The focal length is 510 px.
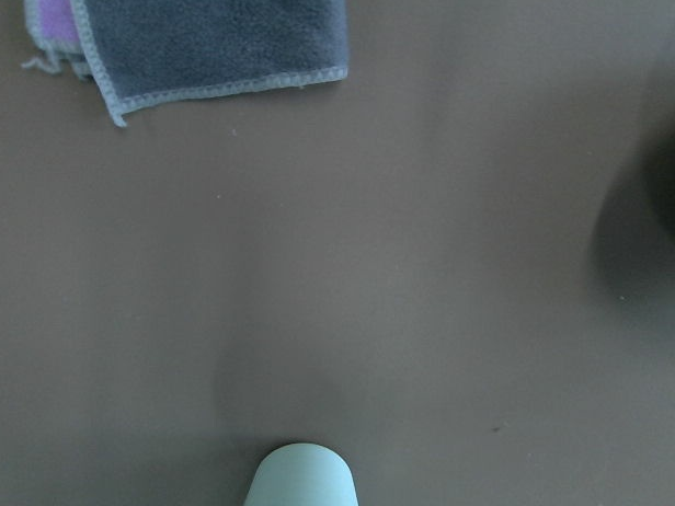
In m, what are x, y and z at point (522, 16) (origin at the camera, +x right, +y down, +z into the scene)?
(0.079, -0.101, 0.216)

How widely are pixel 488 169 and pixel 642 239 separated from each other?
0.090 metres

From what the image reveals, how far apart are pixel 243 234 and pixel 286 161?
43 millimetres

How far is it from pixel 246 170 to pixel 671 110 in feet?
0.653

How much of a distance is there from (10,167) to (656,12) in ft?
0.980

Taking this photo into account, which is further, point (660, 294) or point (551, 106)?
point (660, 294)

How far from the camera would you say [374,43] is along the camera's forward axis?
0.219 meters

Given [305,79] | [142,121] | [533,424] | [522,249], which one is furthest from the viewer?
[533,424]

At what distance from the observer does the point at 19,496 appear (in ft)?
1.028

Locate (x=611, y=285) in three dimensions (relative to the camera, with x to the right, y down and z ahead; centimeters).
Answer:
(14.4, 1.7, 26.3)

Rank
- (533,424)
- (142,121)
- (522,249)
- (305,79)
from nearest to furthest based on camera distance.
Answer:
(305,79) → (142,121) → (522,249) → (533,424)

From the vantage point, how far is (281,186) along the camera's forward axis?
24.3 centimetres

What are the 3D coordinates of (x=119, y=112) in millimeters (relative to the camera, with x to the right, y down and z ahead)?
(-95, -62, 222)

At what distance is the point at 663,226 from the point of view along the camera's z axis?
252 mm

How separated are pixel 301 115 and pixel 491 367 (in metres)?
0.170

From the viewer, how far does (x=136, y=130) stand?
0.763ft

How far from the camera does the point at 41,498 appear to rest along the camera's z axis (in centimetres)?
31.4

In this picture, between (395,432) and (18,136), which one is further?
(395,432)

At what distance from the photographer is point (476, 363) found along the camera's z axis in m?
0.280

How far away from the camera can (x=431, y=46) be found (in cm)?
22.0

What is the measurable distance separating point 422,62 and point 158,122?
0.122 metres

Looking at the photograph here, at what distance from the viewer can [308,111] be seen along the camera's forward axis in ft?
0.754

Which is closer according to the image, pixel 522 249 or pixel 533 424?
pixel 522 249
